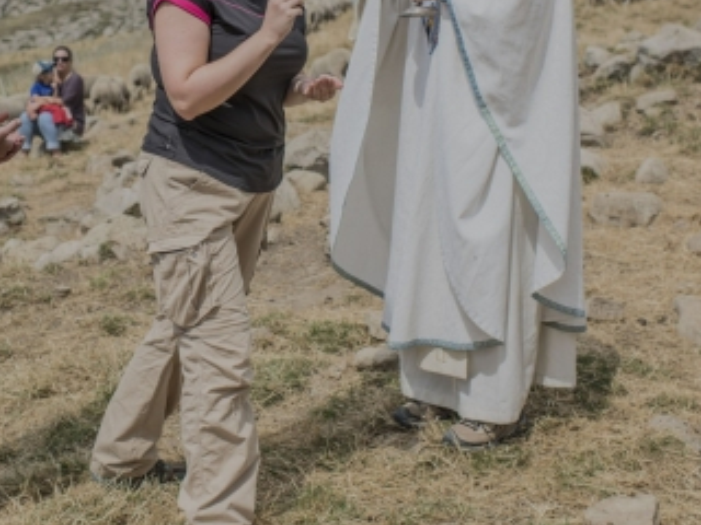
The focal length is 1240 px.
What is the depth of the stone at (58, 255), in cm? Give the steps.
Edges: (35, 262), (82, 250)
Real size ~ 31.5 cm
Size in the image = sqrt((82 - 35)**2 + (262 - 250)**2) = 49 px
Distance = focal length * real size / size in the image = 1240 * 31.5 / 49 = 797.1 cm
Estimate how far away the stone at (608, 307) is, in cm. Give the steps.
Edges: (586, 308), (624, 308)
Real size ~ 18.7 cm
Size in the image = 624 - 586 = 38 px
Distance = focal length * real size / size in the image = 1240 * 18.7 / 38 = 610.2 cm
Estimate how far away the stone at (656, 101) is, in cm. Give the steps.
Edges: (635, 107), (677, 96)
Real size ~ 35.2 cm
Size in the image = sqrt((677 - 635)**2 + (107 - 96)**2) = 43 px
Distance = focal length * real size / size in the image = 1240 * 35.2 / 43 = 1015.1 cm
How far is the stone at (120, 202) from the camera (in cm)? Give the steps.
Edges: (94, 204), (139, 204)
Real size ~ 33.1 cm
Size in the image = 139 - 94 = 45 px
Distance = focal length * real size / size in the image = 1240 * 33.1 / 45 = 912.1 cm
